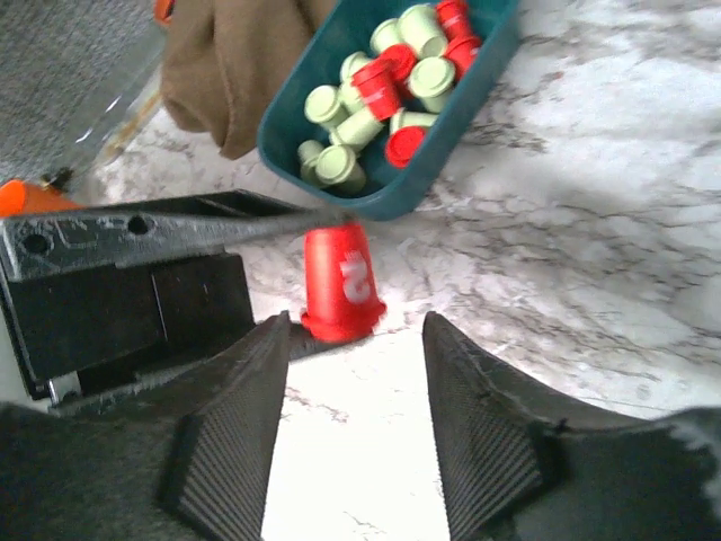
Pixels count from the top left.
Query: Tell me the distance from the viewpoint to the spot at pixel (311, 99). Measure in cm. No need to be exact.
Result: I'd estimate 40 cm.
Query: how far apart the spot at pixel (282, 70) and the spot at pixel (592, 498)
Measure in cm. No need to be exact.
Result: It's about 46 cm.
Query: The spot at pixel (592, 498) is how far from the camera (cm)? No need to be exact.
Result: That's 5 cm.
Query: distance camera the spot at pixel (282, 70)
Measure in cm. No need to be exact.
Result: I'd say 44 cm.
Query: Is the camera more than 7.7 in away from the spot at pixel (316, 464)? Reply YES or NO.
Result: YES.
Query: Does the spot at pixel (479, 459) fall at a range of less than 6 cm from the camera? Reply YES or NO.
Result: NO.
